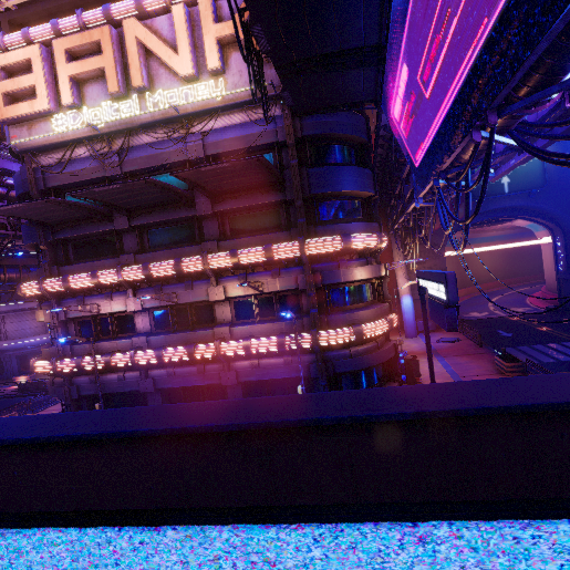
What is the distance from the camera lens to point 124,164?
2048 centimetres

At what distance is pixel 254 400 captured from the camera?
4.37 feet

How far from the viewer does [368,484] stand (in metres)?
1.03

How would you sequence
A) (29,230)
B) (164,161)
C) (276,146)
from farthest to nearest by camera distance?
(29,230) → (164,161) → (276,146)

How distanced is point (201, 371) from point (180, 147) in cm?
1230

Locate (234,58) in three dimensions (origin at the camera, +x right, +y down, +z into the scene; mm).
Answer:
(-2436, -11135, 17674)

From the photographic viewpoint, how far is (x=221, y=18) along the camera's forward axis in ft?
58.1

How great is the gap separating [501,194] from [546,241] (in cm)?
1612

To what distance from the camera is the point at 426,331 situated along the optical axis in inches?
550

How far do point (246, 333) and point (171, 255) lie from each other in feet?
19.9

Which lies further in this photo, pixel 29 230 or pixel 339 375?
pixel 29 230

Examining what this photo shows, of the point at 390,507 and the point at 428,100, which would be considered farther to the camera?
the point at 428,100

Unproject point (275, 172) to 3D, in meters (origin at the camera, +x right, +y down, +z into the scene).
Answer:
(-0.41, -5.30, 16.74)

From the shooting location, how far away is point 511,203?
3529cm

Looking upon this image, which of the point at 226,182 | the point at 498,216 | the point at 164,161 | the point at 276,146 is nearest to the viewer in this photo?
the point at 226,182

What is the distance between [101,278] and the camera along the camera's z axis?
2022 cm

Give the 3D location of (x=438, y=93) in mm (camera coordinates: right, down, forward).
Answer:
(4201, -5197, 9410)

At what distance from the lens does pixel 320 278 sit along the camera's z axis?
18.2 meters

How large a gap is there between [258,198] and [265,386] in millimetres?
10169

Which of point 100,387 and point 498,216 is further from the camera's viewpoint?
point 498,216

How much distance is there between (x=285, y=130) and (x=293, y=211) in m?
4.09

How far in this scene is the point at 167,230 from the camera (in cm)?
2090

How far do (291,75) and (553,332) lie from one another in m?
30.3
